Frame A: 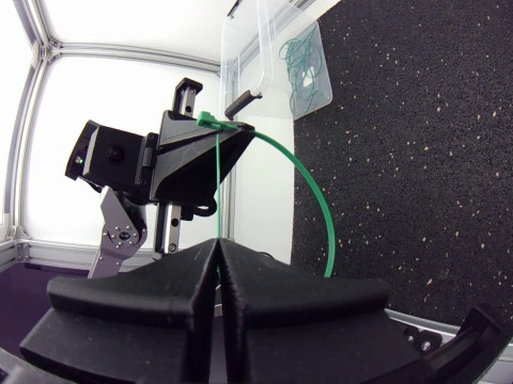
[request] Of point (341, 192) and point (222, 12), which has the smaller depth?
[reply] point (341, 192)
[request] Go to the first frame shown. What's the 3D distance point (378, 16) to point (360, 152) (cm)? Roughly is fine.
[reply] 26 centimeters
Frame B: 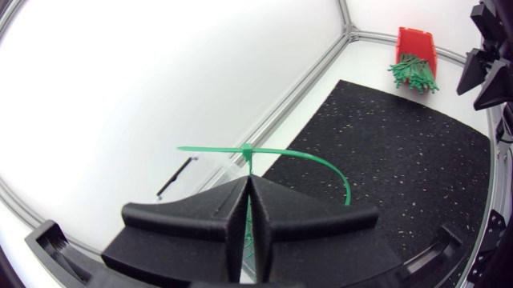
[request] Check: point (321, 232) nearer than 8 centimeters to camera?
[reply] yes
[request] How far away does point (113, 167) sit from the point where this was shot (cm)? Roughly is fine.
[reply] 33 centimeters
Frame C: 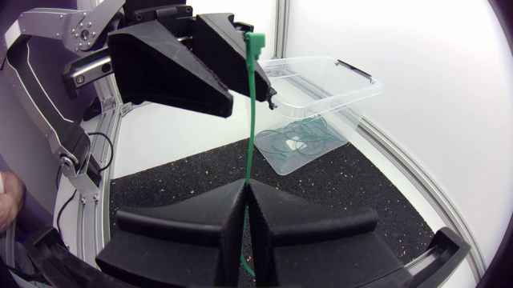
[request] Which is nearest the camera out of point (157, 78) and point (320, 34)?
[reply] point (157, 78)
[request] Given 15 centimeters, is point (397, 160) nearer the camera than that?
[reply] no
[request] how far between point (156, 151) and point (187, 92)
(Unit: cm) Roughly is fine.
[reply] 39 centimeters
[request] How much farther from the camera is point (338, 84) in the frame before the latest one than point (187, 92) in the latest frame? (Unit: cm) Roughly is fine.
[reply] 45 centimeters
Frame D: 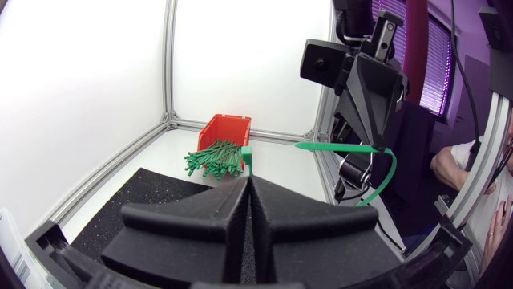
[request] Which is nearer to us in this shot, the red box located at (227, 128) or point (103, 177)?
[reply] point (103, 177)
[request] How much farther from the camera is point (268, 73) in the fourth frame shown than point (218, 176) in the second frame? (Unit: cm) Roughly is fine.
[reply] 24 centimeters
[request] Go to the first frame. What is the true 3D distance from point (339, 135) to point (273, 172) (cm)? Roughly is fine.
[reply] 25 centimeters
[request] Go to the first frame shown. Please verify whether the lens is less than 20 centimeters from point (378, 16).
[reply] no
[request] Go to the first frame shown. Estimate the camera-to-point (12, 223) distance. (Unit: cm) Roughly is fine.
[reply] 48 centimeters
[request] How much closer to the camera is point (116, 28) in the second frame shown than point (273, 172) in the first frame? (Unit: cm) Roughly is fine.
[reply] 41 centimeters
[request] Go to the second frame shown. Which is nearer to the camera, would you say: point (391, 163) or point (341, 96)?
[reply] point (391, 163)
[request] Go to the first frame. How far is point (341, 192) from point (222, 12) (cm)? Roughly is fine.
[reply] 61 centimeters
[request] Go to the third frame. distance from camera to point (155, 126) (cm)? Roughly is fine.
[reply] 49 centimeters
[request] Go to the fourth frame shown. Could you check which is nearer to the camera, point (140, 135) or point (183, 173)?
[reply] point (183, 173)
